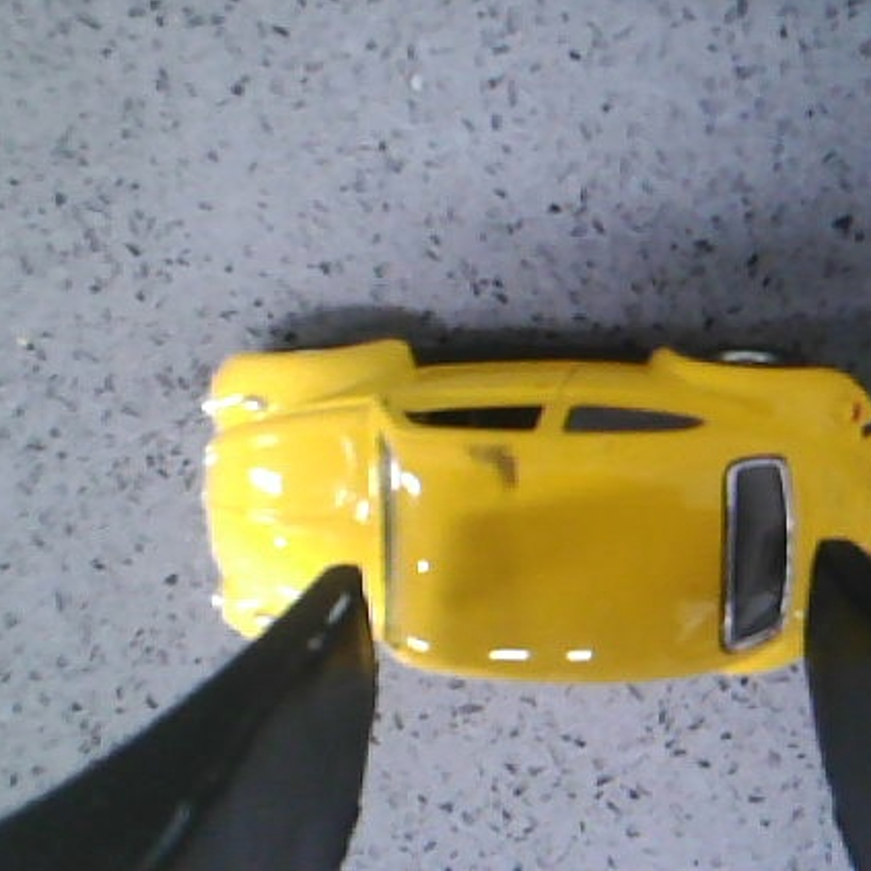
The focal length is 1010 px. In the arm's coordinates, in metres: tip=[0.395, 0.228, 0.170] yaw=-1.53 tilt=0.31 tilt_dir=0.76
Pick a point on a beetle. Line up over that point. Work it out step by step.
Beetle: pixel (548, 511)
Spot straight below the gripper: (631, 580)
Error right in the image ≈ -0.011 m
Error up in the image ≈ 0.009 m
Image right, in the arm's axes = (cos(yaw), sin(yaw)) = (cos(-1.53), sin(-1.53)) = (0.041, -0.999)
Image up, in the arm's axes = (-sin(yaw), cos(yaw)) = (0.999, 0.041)
Move = error right × image right + error up × image up = -0.011 × (0.041, -0.999) + 0.009 × (0.999, 0.041) = (0.009, 0.011) m
Goal = tip + move = (0.395, 0.228) + (0.009, 0.011) = (0.404, 0.239) m
Distance to move = √(0.009² + 0.011²) = 0.014 m
Lined up already (within 0.02 m)? 0.014 < 0.02, so yes
